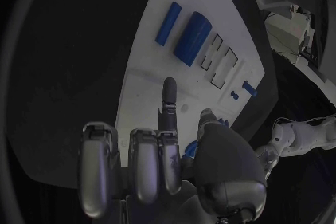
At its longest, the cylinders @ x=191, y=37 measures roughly 6.1 cm.
